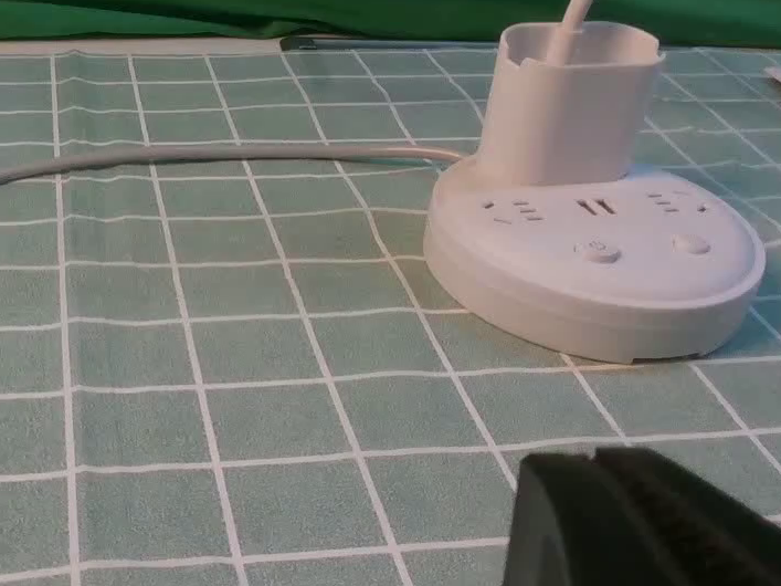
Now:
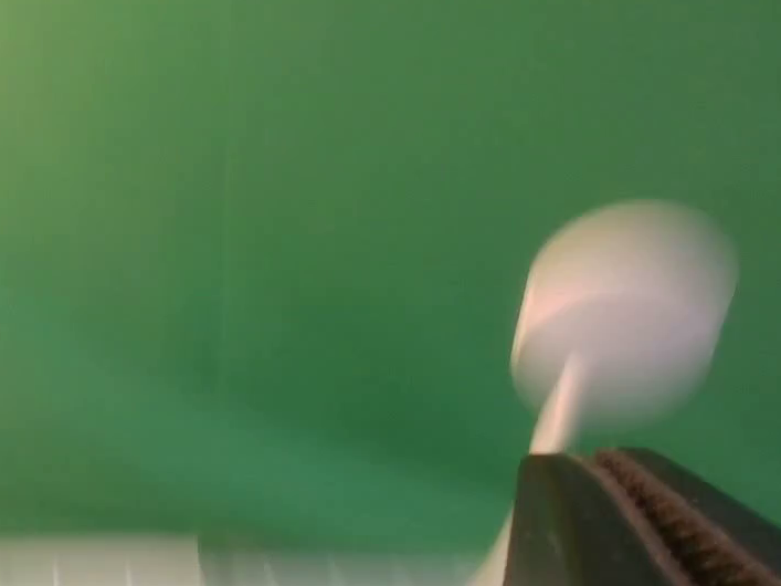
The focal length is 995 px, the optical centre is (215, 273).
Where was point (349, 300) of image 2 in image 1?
out of view
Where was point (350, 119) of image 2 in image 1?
out of view
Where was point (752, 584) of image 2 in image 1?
on the gripper
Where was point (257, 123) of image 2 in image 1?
out of view
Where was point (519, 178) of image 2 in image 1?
out of view
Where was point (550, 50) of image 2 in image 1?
out of view
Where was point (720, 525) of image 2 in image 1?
on the gripper
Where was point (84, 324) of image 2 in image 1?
out of view
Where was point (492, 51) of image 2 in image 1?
out of view
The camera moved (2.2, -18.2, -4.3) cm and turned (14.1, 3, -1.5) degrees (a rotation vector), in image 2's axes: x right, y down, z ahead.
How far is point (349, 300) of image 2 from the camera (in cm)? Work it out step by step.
In image 1: out of view, so can't triangulate
Depth ≈ 66.5 cm
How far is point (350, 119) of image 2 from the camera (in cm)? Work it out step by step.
In image 1: out of view, so can't triangulate
Depth ≈ 63.4 cm
